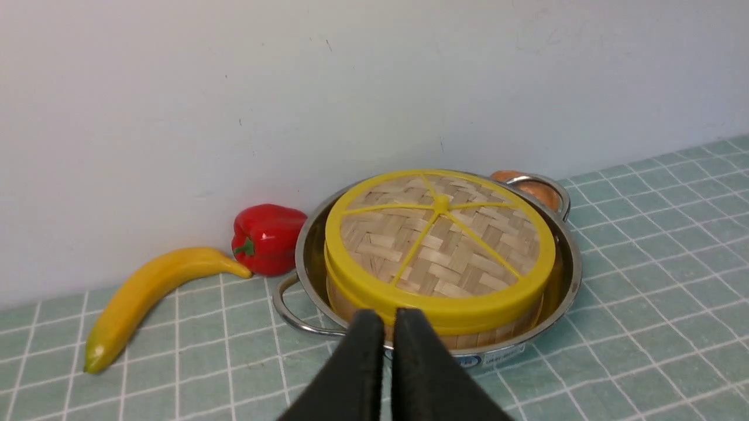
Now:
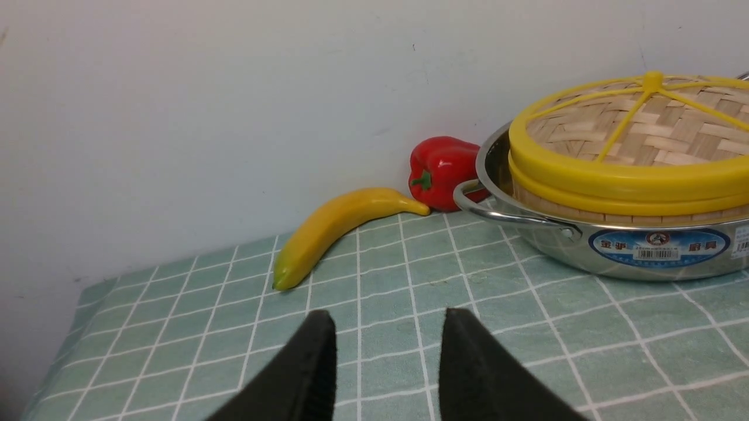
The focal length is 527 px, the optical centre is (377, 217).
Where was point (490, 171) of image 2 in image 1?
[307, 259]
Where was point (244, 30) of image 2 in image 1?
[50, 97]
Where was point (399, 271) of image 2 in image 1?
[218, 349]
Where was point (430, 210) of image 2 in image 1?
[252, 274]
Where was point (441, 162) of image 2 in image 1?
[264, 236]
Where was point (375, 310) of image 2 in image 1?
[193, 398]
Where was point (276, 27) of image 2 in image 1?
[89, 97]
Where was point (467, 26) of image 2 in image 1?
[293, 110]
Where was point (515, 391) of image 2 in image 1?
on the gripper
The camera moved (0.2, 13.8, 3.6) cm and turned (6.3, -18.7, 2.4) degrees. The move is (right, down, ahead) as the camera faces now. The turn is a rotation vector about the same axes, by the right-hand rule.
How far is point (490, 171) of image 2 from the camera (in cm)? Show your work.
Same point in image 1: (307, 259)
Lens distortion: small
Without the rotation = (307, 259) rotated by (-6.3, 18.7, -2.4) degrees = (484, 319)
Disparity in y = 319 - 171 = 148 px
Pixels from centre = 319 - 217 = 102 px
Depth = (focal length * move down - pixels from centre * move ahead) / disparity = (527 * 13.8 - 102 * 3.6) / 148 = (7272.6 - 367.2) / 148 = 6905.4 / 148 = 46.7 cm
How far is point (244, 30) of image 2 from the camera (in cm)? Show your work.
Same point in image 1: (50, 97)
Lens distortion: small
Without the rotation = (50, 97) rotated by (-6.3, 18.7, -2.4) degrees = (255, 177)
Disparity in y = 177 - 30 = 147 px
Pixels from centre = 177 - 217 = -40 px
Depth = (focal length * move down - pixels from centre * move ahead) / disparity = (527 * 13.8 - (-40) * 3.6) / 147 = (7272.6 - (-144)) / 147 = 7416.6 / 147 = 50.5 cm
